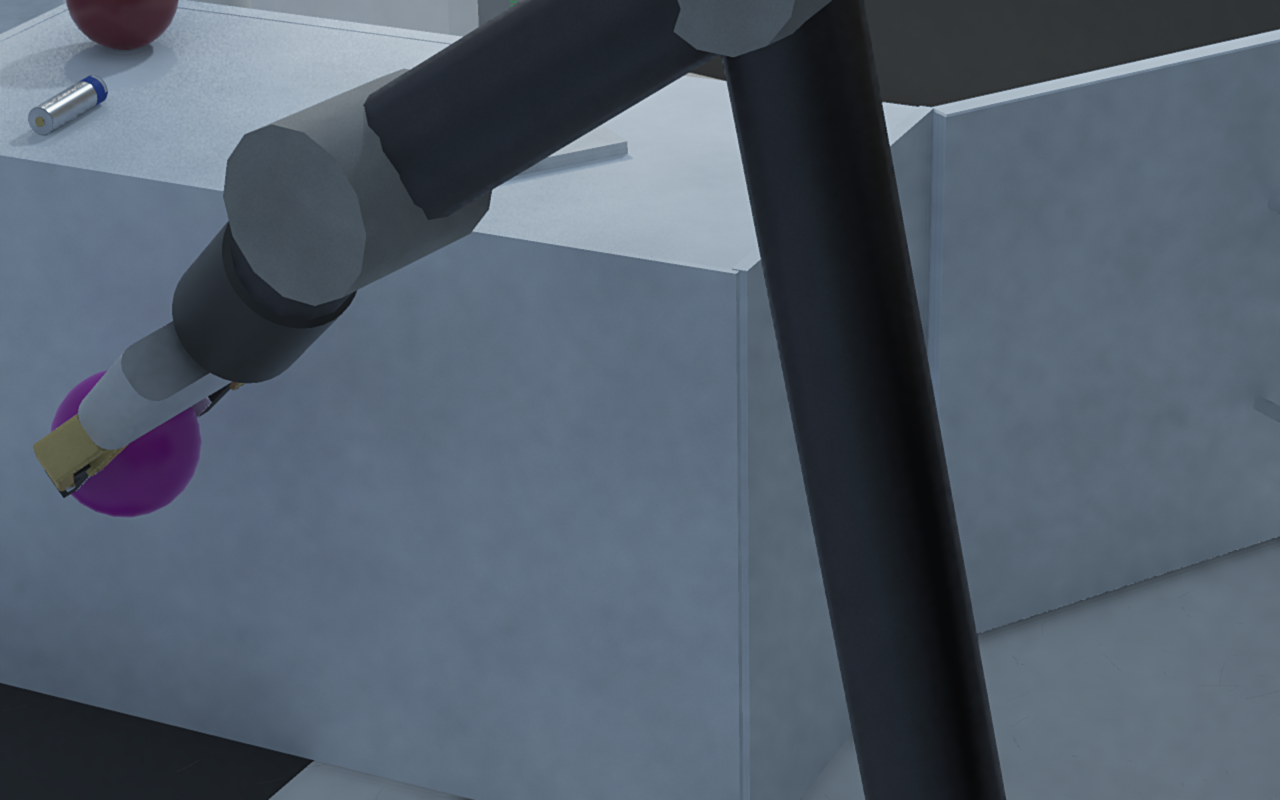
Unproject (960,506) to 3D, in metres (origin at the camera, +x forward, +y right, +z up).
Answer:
(1.526, 0.163, -0.054)

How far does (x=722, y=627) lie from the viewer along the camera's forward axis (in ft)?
4.364

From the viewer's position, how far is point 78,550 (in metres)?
1.483

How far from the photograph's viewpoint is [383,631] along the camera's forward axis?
141.7cm

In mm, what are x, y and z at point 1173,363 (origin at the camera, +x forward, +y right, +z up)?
(1567, 278, 19)

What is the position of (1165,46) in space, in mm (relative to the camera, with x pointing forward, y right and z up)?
(2125, 372, 250)

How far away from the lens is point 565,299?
4.259 feet

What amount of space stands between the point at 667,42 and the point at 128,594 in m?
0.565

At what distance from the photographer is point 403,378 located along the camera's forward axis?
1.353 metres

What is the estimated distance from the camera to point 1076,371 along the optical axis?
1.534 m

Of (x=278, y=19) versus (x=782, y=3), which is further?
(x=278, y=19)

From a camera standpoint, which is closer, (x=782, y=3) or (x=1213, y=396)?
(x=782, y=3)

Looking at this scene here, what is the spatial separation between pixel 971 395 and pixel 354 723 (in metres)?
0.346

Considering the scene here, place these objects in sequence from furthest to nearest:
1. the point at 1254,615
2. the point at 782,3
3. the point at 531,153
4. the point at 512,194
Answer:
the point at 1254,615
the point at 512,194
the point at 531,153
the point at 782,3

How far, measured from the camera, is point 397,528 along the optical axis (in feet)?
4.557

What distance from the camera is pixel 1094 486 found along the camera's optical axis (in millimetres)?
1570

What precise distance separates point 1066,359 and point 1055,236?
0.070 metres

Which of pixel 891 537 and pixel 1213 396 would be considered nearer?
pixel 891 537

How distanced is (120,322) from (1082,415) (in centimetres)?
49.3

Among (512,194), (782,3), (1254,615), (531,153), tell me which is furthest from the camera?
(1254,615)

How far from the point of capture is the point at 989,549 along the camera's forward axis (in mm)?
1547

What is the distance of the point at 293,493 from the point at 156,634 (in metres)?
0.128

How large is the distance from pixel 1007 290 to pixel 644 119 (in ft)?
0.672
